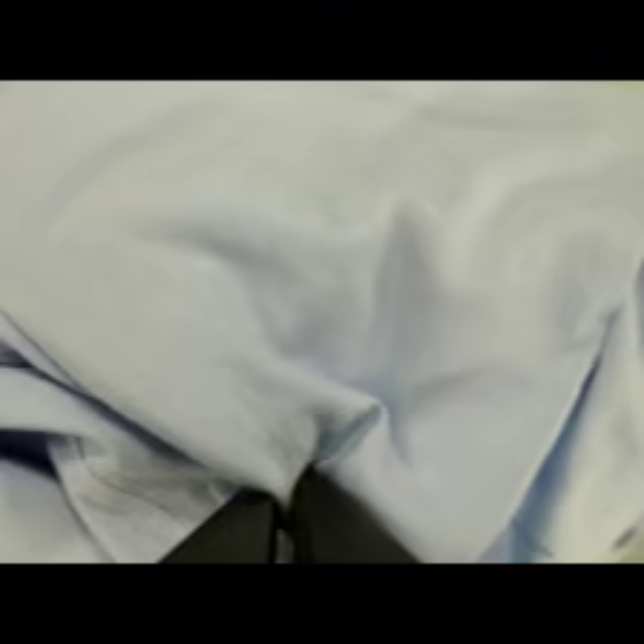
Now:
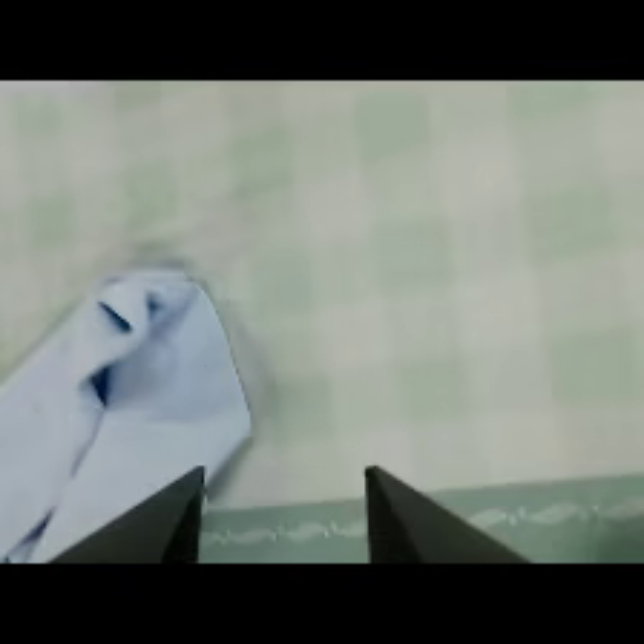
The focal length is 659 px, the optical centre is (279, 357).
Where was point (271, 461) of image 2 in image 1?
out of view
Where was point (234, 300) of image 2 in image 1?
out of view
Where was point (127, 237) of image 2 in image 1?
out of view
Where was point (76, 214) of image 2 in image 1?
out of view
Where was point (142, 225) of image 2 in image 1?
out of view
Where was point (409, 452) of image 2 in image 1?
out of view
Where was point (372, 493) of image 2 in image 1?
on the gripper
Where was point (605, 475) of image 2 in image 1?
out of view
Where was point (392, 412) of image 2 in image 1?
out of view
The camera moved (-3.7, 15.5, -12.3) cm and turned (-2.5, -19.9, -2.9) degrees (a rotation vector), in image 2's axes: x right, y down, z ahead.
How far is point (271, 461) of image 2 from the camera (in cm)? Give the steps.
Same point in image 1: out of view, so can't triangulate
Estimated depth ≈ 41.2 cm
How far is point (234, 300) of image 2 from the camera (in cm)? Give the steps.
Same point in image 1: out of view, so can't triangulate
Estimated depth ≈ 41.2 cm
